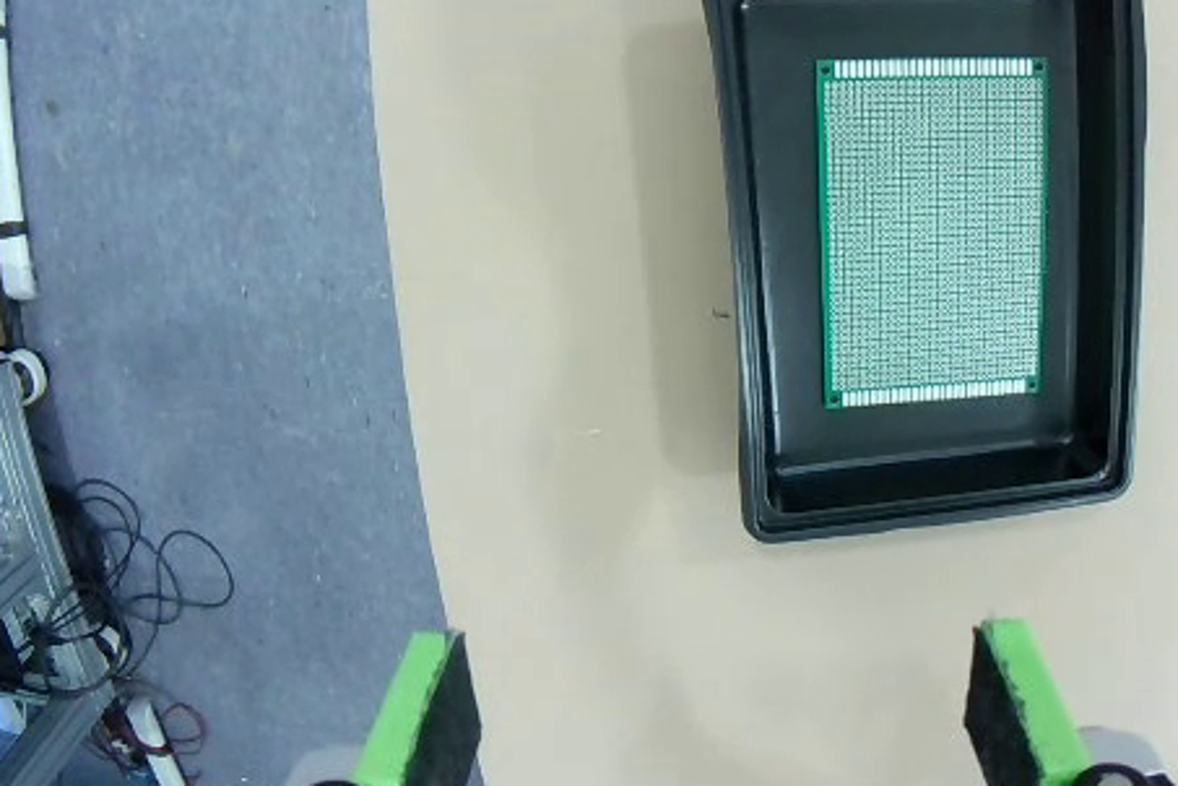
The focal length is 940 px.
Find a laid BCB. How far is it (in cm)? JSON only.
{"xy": [937, 235], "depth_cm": 31.2}
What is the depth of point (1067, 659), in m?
0.372
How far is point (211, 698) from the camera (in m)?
1.421
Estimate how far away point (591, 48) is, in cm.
29.1
